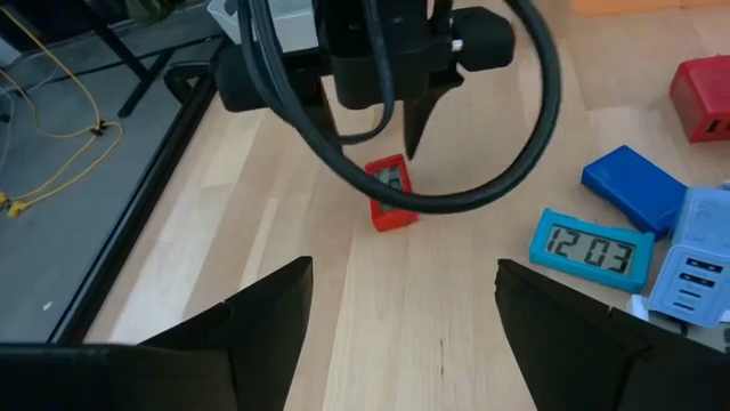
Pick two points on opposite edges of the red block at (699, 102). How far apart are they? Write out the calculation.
Actual span ≈ 6.0 cm
Opposite edges: (699, 58), (699, 142)
Apparent span = 142 - 58 = 84 px
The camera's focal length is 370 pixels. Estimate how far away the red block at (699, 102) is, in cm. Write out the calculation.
Distance from the camera = focal length * actual span / apparent span = 370 * 6.0 / 84 = 26.4 cm
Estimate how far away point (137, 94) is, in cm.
257.9
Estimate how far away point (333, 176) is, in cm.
34.6
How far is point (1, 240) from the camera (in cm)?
206.9
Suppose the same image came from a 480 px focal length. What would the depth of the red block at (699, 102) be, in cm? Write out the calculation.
Distance from the camera = focal length * actual span / apparent span = 480 * 6.0 / 84 = 34.3 cm
